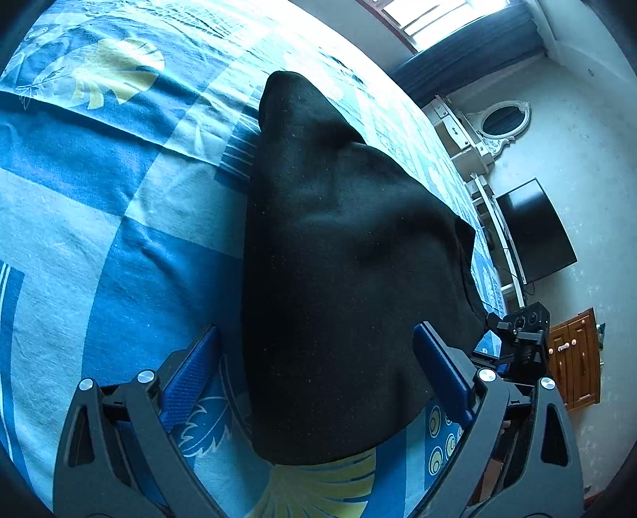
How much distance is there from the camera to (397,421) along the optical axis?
0.360 ft

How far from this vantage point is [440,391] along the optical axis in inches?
3.06

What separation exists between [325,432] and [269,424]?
0.084 ft

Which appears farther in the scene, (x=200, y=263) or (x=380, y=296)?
(x=380, y=296)

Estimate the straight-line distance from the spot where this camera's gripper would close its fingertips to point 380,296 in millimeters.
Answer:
37

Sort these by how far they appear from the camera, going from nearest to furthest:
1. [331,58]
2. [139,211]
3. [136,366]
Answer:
[136,366] → [139,211] → [331,58]

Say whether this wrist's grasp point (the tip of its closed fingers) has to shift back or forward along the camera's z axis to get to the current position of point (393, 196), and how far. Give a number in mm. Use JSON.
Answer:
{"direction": "forward", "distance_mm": 48}

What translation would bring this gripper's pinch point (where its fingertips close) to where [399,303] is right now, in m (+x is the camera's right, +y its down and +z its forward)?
(0.049, -0.006, 0.010)

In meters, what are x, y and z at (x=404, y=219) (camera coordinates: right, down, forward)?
(0.064, -0.027, 0.172)

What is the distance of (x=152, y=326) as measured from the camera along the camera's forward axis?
82 millimetres

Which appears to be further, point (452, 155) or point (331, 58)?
point (452, 155)

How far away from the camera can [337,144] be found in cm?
16.9

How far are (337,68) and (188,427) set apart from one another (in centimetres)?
60.7

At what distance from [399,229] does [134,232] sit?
0.533 ft

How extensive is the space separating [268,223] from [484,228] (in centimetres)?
221.7

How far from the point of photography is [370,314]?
0.12m

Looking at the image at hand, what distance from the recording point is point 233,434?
0.08m

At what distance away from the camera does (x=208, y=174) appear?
0.426 ft

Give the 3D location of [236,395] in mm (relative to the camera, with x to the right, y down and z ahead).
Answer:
(-37, 63, 93)

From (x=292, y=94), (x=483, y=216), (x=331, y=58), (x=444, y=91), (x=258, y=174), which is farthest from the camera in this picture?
(x=444, y=91)

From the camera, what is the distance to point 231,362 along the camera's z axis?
0.10 m

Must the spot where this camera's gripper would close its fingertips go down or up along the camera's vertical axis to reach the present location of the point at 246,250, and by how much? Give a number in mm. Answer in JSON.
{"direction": "up", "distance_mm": 38}

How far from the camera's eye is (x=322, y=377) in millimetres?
98

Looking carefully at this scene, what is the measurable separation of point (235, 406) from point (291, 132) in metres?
0.15

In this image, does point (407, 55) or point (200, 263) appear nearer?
point (200, 263)

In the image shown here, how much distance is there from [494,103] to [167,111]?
3536mm

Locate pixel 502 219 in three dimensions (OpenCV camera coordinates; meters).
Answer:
(1.577, -0.316, 1.637)
